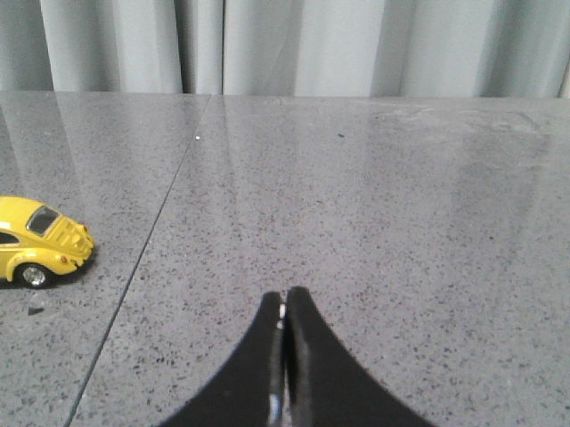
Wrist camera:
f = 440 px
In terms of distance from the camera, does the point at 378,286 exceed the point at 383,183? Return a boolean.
false
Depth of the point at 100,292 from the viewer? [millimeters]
around 247 millimetres
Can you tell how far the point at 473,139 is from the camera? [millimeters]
around 512 millimetres
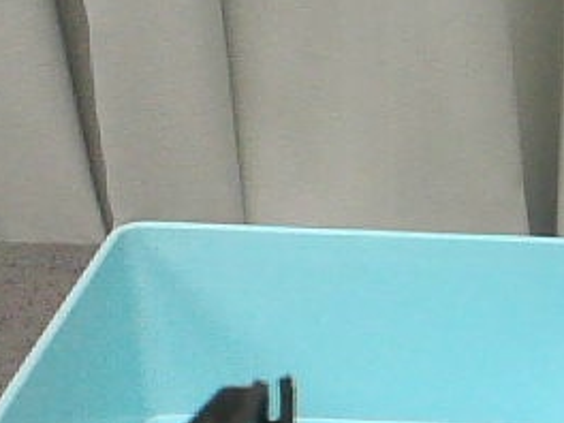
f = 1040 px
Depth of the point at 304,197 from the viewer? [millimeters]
around 690 millimetres
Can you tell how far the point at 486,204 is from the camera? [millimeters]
around 666 millimetres
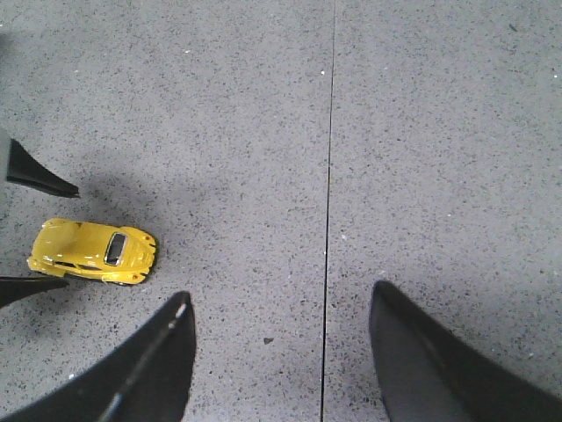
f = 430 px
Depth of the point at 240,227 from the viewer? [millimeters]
around 368 millimetres
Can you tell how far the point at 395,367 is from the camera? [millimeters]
around 94 millimetres
